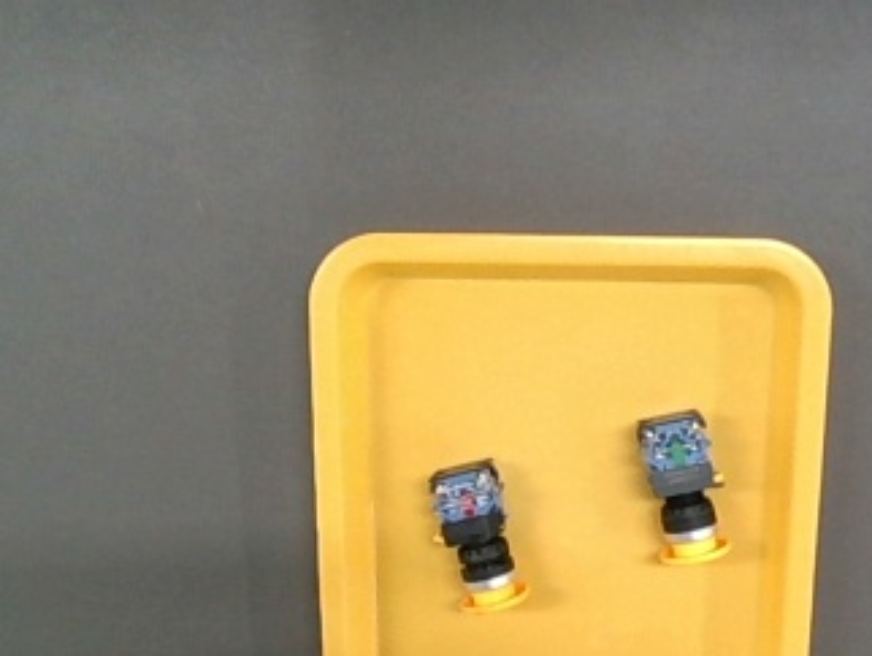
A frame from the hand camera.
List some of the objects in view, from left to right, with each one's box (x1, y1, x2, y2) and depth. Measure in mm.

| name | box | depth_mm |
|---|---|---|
| small black electronic component | [431, 458, 528, 613] | 551 |
| small black electronic component | [636, 409, 731, 564] | 546 |

